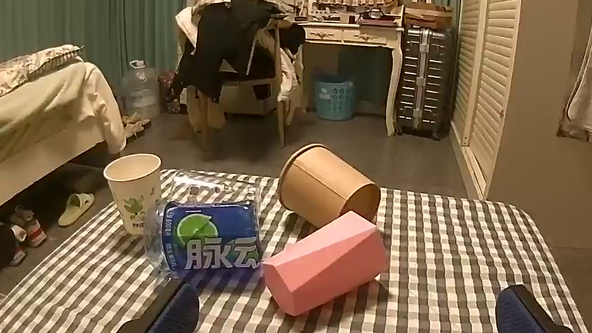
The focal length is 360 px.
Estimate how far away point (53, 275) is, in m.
0.275
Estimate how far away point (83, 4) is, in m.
2.273
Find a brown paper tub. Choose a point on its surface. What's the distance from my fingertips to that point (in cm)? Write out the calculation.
Where the fingertips would meet: pixel (351, 279), depth ≈ 12.9 cm
Brown paper tub: pixel (318, 185), depth ≈ 36.4 cm
Ahead = object depth - fingertip depth = 36.4 - 12.9 = 23.5 cm
Right of the fingertips ≈ -3.2 cm
Down from the fingertips ≈ -3.2 cm
Straight-line distance = √(ahead² + right² + down²) = √(23.5² + (-3.2)² + (-3.2)²) = 23.9 cm
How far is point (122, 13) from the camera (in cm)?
271.6
